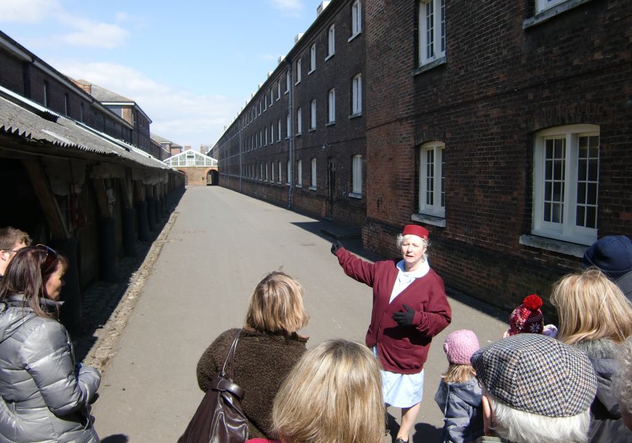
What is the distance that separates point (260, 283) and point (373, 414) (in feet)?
3.58

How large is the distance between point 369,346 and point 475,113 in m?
6.03

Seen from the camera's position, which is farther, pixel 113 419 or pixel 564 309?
pixel 113 419

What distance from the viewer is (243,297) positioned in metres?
9.23

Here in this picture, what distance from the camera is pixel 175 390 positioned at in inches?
208

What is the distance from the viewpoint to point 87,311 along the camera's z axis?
809 centimetres

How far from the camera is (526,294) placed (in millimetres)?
7578

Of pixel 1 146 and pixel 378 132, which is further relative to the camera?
pixel 378 132

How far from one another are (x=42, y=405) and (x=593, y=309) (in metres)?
2.83

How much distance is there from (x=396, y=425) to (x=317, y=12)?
76.2 ft

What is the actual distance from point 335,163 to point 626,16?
15.4m

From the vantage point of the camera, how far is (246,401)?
2.42 metres

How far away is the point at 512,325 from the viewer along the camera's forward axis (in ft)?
11.3

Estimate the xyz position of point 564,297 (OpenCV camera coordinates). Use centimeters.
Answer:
(131, 40, 267)

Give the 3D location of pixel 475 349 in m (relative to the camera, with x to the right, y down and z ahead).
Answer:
(1.02, 0.81, 3.23)

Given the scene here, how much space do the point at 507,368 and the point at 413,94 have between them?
9.86 meters

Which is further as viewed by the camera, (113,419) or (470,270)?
(470,270)

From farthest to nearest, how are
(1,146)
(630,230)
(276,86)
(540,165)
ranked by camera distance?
1. (276,86)
2. (540,165)
3. (630,230)
4. (1,146)

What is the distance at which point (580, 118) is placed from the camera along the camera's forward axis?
21.6 ft

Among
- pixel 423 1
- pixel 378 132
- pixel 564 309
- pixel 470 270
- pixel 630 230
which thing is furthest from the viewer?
pixel 378 132

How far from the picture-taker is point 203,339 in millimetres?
6895

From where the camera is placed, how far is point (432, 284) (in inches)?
147

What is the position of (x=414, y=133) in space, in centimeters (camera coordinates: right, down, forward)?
(211, -189, 1092)
